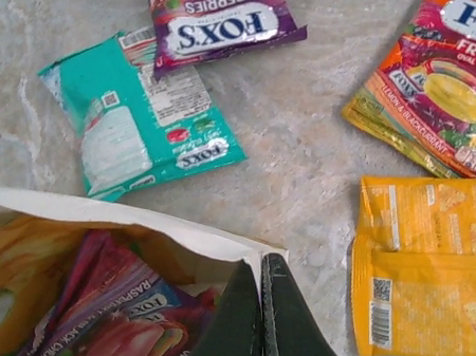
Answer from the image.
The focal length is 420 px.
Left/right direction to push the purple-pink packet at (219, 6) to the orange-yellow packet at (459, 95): right.
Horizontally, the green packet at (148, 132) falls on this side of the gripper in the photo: left
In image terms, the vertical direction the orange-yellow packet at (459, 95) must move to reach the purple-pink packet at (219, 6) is up.
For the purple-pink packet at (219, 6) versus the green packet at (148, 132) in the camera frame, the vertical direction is up.
